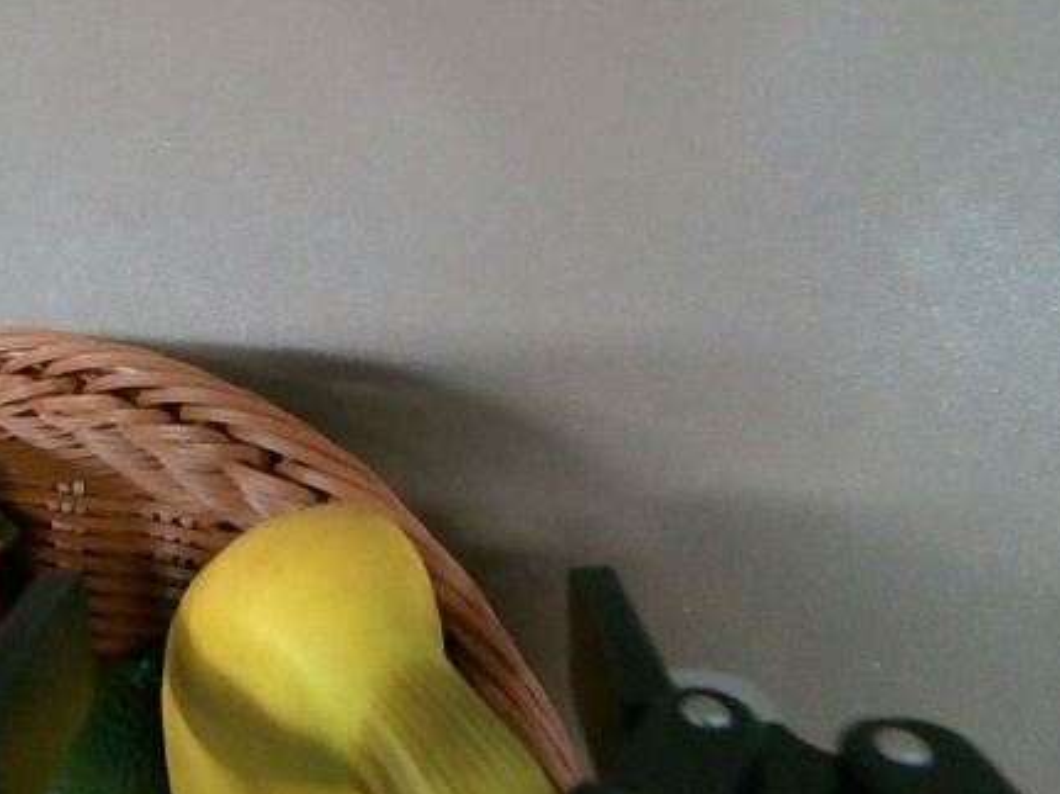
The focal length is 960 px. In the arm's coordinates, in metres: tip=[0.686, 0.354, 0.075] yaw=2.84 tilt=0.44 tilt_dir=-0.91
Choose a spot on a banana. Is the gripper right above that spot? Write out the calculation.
Banana: pixel (329, 689)
Going straight down, the gripper lands at: (330, 605)
Gap right in the picture ≈ 0.019 m
Gap up in the picture ≈ 0.001 m
Picture right, in the arm's axes = (cos(yaw), sin(yaw)) = (cos(2.84), sin(2.84)) = (-0.955, 0.297)
Picture up, in the arm's axes = (-sin(yaw), cos(yaw)) = (-0.297, -0.955)
Move = gap right × picture right + gap up × picture up = 0.019 × (-0.955, 0.297) + 0.001 × (-0.297, -0.955) = (-0.018, 0.005) m
Goal = tip + move = (0.686, 0.354) + (-0.018, 0.005) = (0.668, 0.359) m
Distance to move = √((-0.018)² + 0.005²) = 0.019 m
Lined up (within 0.02 m)? 0.019 < 0.02, so yes
